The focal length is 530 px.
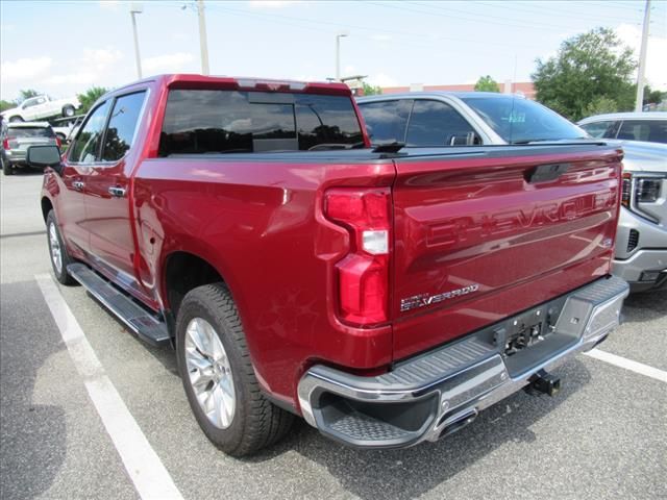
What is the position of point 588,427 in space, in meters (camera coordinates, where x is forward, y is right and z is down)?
(2.97, 1.44, 1.00)

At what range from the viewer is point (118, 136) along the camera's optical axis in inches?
153

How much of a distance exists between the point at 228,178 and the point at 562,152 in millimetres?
1584

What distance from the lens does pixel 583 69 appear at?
106ft

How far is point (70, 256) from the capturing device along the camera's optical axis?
5.57 metres

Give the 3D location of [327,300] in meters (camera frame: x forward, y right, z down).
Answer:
(1.91, -0.02, 0.18)

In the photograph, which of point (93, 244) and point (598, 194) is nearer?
point (598, 194)

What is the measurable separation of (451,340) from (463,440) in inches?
37.5

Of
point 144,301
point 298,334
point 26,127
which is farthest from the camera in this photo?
point 26,127

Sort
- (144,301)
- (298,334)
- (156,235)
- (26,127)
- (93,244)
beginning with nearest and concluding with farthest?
(298,334), (156,235), (144,301), (93,244), (26,127)

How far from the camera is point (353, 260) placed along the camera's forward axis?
6.10 feet

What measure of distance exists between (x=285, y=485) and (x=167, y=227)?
1465 mm

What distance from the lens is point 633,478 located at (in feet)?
8.32

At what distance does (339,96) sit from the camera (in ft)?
13.9

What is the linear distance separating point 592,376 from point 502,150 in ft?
6.80

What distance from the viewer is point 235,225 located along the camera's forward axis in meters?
2.30

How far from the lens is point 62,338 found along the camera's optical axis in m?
4.43

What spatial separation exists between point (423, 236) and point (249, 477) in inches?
60.1

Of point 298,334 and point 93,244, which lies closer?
point 298,334

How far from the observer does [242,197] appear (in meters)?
2.27

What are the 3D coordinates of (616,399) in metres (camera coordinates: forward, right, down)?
(3.27, 1.76, 0.93)

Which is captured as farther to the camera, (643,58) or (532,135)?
(643,58)

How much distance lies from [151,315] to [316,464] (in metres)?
1.64
